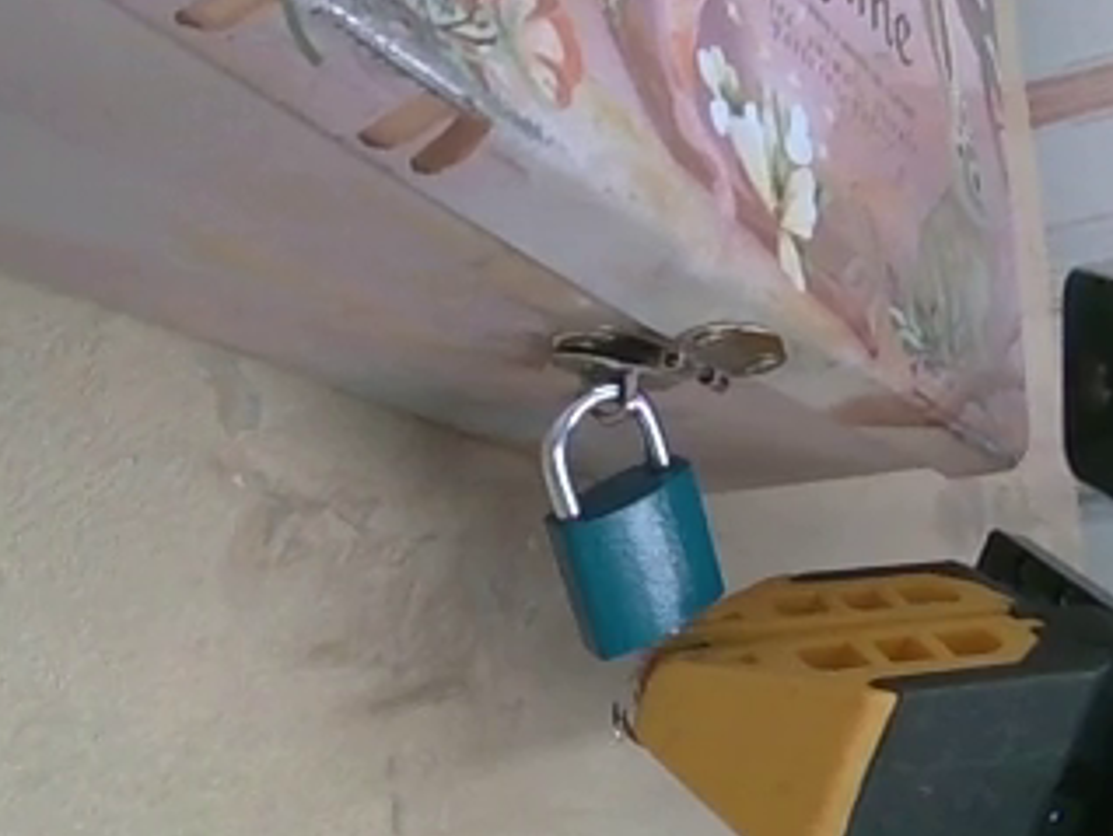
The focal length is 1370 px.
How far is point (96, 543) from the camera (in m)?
0.190
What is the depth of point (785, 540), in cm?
38.3
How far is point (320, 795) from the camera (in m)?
0.220
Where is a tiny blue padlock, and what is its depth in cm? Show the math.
Pixel: (635, 550)
Edges: (591, 388), (659, 642)
Apparent size = sqrt((659 - 591)^2 + (642 - 388)^2) = 263 px
True size ≈ 4.1 cm
Distance from the camera = focal length * true size / apparent size = 1370 * 4.1 / 263 = 21.4 cm
